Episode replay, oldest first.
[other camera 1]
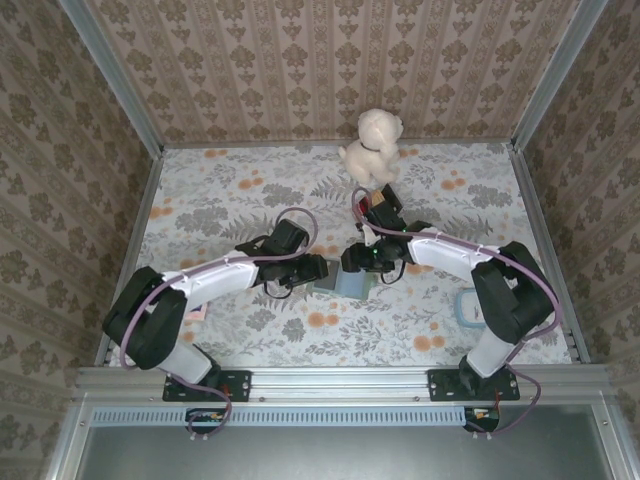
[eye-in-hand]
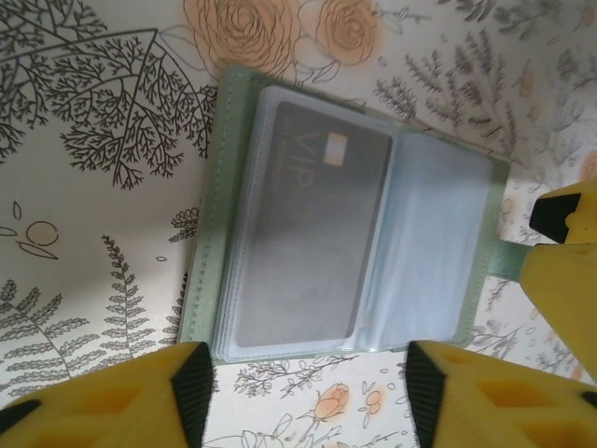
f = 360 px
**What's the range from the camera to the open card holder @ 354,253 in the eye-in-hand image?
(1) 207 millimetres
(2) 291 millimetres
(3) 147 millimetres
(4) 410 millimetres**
(3)

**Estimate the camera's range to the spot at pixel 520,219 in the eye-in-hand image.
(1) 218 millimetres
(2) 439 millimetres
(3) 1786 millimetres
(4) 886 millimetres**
(1)

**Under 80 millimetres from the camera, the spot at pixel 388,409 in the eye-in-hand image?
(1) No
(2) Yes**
(1)

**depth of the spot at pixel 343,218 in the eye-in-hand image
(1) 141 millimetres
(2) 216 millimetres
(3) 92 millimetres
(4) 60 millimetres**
(1)

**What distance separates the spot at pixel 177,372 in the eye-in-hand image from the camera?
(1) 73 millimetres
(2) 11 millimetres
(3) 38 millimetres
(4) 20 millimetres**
(1)

